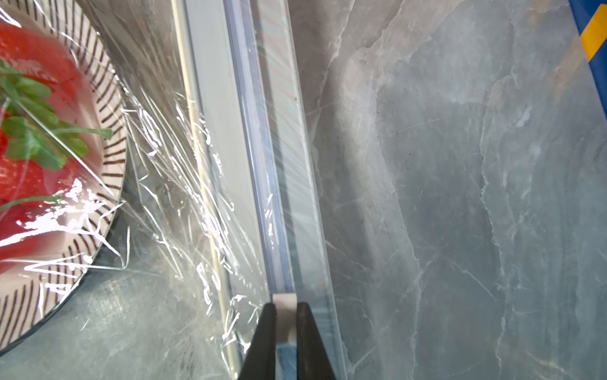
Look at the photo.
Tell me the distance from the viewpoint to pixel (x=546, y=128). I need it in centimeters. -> 23.8 centimeters
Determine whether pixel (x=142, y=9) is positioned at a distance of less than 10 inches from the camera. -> yes
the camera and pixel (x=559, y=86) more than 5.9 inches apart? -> yes
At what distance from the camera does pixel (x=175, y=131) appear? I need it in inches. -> 5.8 inches
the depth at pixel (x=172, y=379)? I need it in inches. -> 5.8 inches
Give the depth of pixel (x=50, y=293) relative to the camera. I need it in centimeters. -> 10.3 centimeters
